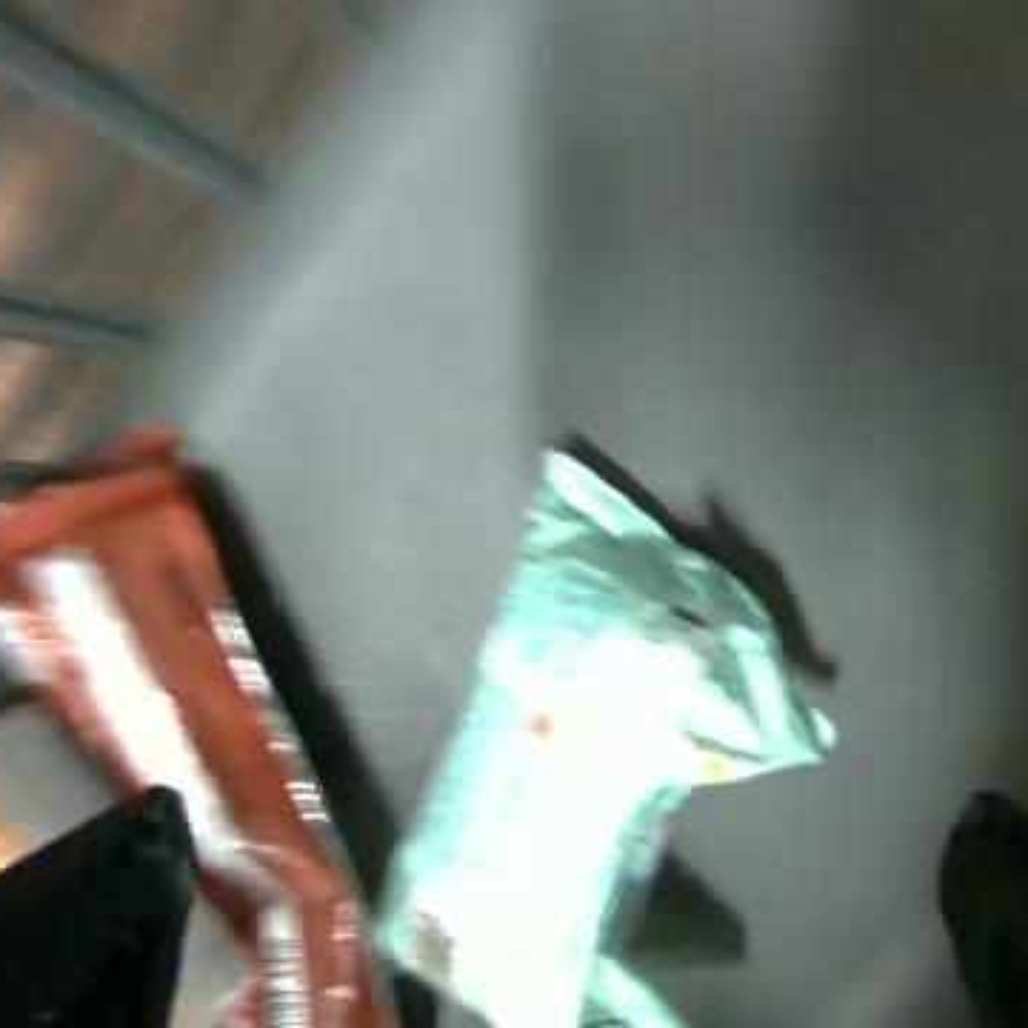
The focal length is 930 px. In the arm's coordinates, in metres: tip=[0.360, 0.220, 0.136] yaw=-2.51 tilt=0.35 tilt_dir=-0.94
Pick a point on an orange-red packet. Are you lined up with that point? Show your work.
Orange-red packet: pixel (169, 712)
Going straight down, the gripper lands at: (554, 619)
Error right in the picture ≈ -0.076 m
Error up in the picture ≈ -0.015 m
Picture right, in the arm's axes = (cos(yaw), sin(yaw)) = (cos(-2.51), sin(-2.51)) = (-0.807, -0.590)
Picture up, in the arm's axes = (-sin(yaw), cos(yaw)) = (0.590, -0.807)
Move = error right × picture right + error up × picture up = -0.076 × (-0.807, -0.590) + (-0.015) × (0.590, -0.807) = (0.052, 0.057) m
New position = tip + move = (0.360, 0.220) + (0.052, 0.057) = (0.412, 0.277) m
Distance to move = √(0.052² + 0.057²) = 0.077 m
Lined up (within 0.02 m)? 0.077 ≥ 0.02, so no
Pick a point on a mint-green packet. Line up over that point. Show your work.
Mint-green packet: pixel (598, 758)
Going straight down, the gripper lands at: (554, 619)
Error right in the picture ≈ 0.008 m
Error up in the picture ≈ -0.017 m
Picture right, in the arm's axes = (cos(yaw), sin(yaw)) = (cos(-2.51), sin(-2.51)) = (-0.807, -0.590)
Picture up, in the arm's axes = (-sin(yaw), cos(yaw)) = (0.590, -0.807)
Move = error right × picture right + error up × picture up = 0.008 × (-0.807, -0.590) + (-0.017) × (0.590, -0.807) = (-0.016, 0.009) m
New position = tip + move = (0.360, 0.220) + (-0.016, 0.009) = (0.344, 0.229) m
Distance to move = √((-0.016)² + 0.009²) = 0.018 m
Lined up to begin with (within 0.02 m)? 0.018 < 0.02, so yes
